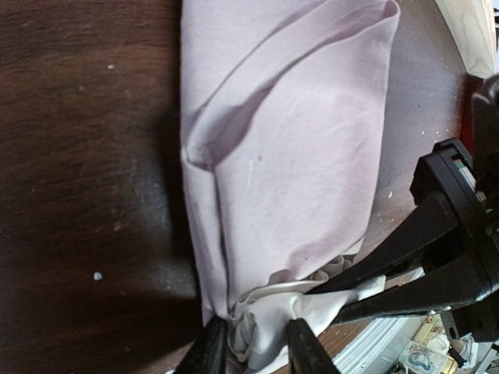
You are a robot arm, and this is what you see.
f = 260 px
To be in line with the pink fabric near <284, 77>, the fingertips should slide 8 mm right.
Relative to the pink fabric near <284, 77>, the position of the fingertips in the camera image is lower.
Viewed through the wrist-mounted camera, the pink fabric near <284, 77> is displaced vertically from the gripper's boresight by 88 mm up.
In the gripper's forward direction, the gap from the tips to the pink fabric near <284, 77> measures 25 mm.
